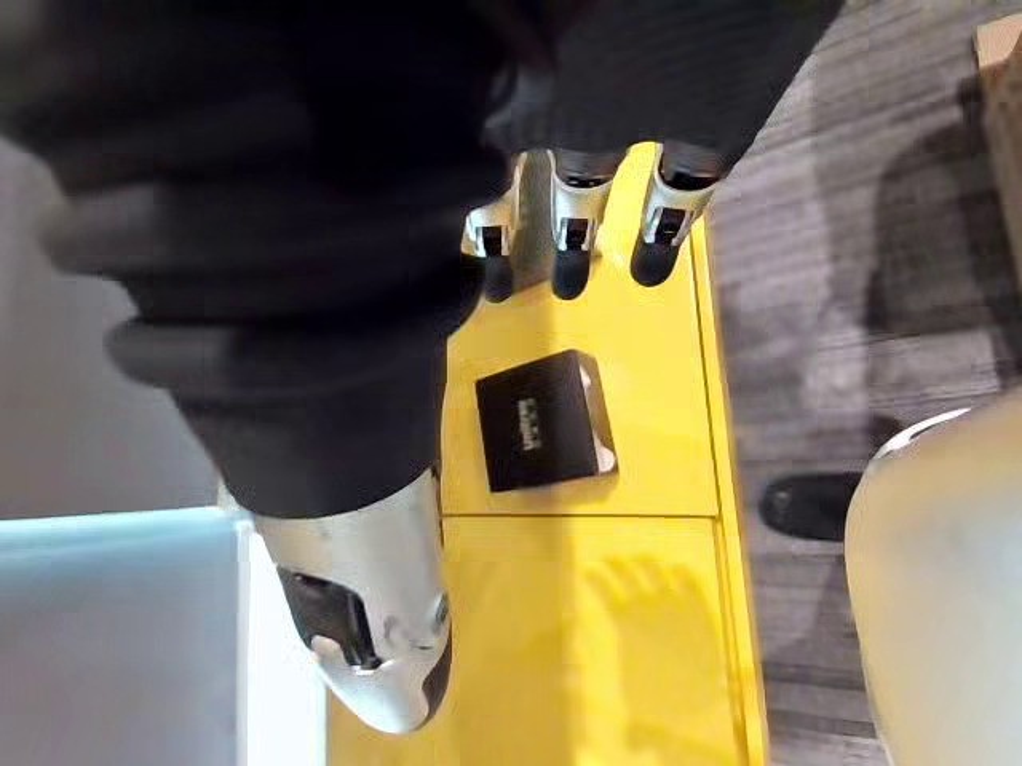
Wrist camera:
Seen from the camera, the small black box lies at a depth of 0.42 meters.
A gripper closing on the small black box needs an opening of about 0.11 meters.
